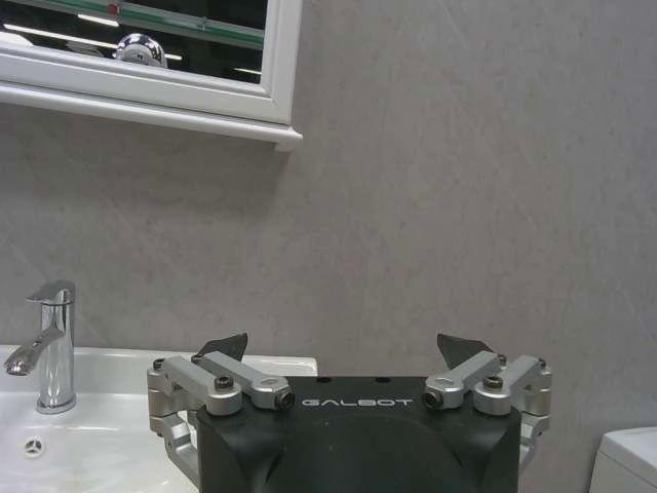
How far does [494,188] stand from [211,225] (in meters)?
0.539

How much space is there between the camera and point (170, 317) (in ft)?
2.233

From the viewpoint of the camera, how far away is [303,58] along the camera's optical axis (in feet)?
2.210

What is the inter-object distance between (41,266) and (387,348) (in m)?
0.613

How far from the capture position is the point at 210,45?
57.5cm

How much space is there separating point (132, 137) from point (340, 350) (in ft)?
1.691

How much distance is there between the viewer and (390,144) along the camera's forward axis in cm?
72.6

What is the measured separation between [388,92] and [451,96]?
123 mm

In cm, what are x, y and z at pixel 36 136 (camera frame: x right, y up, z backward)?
(-44.1, 17.6, -60.6)

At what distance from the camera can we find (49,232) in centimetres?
62.5

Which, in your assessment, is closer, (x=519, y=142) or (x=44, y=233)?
(x=44, y=233)

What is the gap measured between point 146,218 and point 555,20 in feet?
2.768

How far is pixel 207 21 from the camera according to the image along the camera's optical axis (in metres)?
0.571

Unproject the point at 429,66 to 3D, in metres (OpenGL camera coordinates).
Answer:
(0.193, 0.336, -0.721)

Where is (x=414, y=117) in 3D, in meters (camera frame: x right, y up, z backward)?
(0.166, 0.244, -0.729)

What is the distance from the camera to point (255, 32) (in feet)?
1.909

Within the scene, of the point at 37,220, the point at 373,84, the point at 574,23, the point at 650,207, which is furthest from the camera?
the point at 650,207

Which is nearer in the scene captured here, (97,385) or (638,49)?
(97,385)

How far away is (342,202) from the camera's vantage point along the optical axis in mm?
721

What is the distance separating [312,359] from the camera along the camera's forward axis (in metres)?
0.717

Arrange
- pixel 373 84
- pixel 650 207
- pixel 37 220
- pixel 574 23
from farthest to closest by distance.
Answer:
pixel 650 207 > pixel 574 23 > pixel 373 84 > pixel 37 220

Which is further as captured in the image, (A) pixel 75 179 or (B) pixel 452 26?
(B) pixel 452 26

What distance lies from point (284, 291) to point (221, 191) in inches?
8.11
